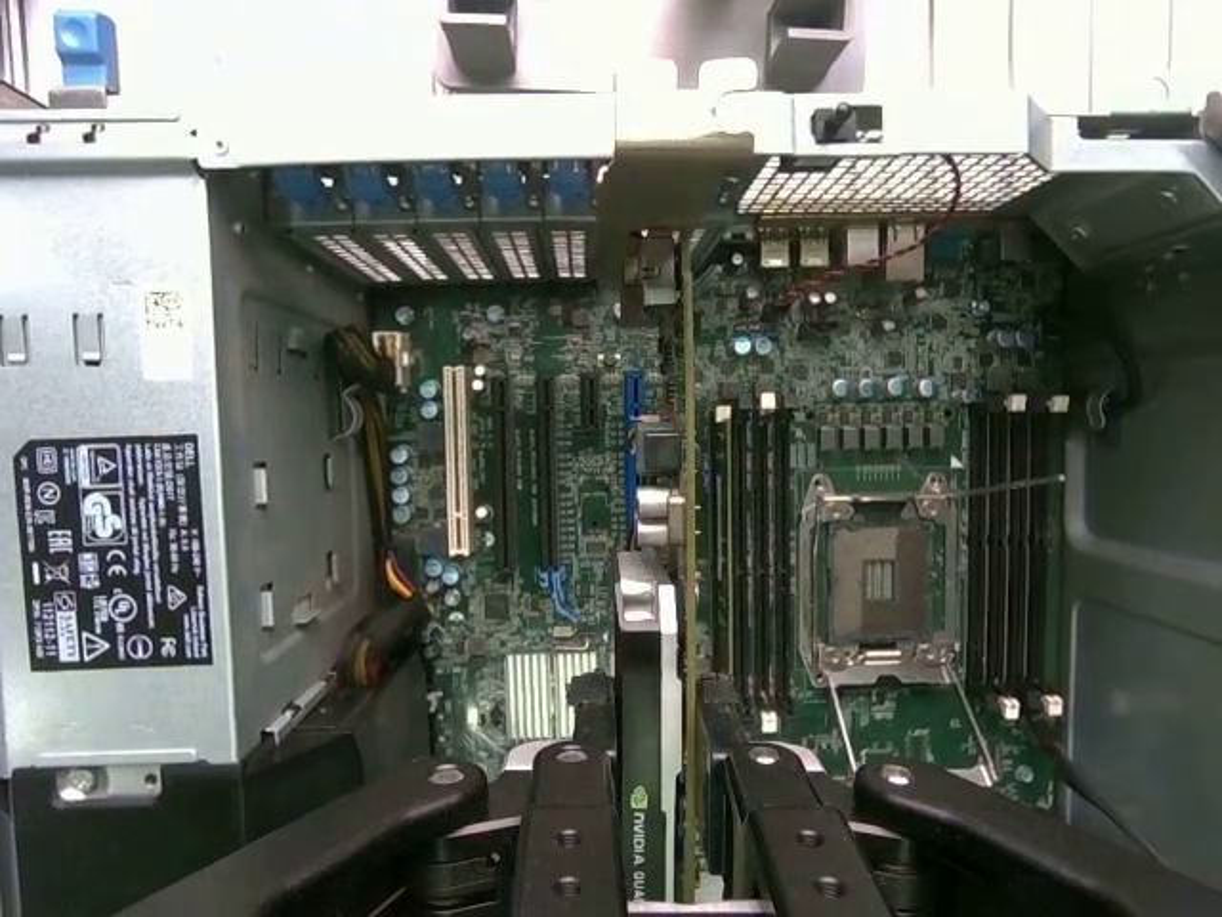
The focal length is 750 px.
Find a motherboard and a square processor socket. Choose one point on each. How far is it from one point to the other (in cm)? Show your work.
Motherboard: pixel (875, 409), depth ~ 35.5 cm
Square processor socket: pixel (881, 564), depth ~ 35.8 cm
Gap in the image plane ~ 7.4 cm
Depth gap = 35.8 - 35.5 = 0.3 cm
Straight-line distance = sqrt(gap in the image plane**2 + depth gap**2) = sqrt(7.4**2 + 0.3**2) = 7.4 cm
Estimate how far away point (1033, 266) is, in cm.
35.3
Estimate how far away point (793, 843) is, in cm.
8.3
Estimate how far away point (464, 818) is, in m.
0.095
